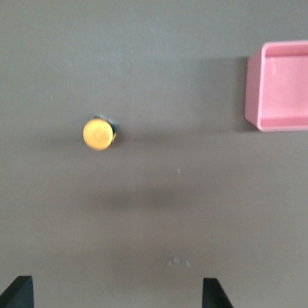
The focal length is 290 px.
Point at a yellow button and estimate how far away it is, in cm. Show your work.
Pixel: (98, 133)
Opposite edges: (98, 118), (98, 150)
Size in pixels = 150 − 118 = 32 px
Real size ≈ 4.1 cm
Distance from the camera = focal length × real size ÷ size in pixels = 290 × 4.1 ÷ 32 = 37.2 cm
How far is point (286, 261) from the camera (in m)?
0.53
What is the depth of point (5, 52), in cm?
42.1
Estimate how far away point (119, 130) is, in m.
0.46
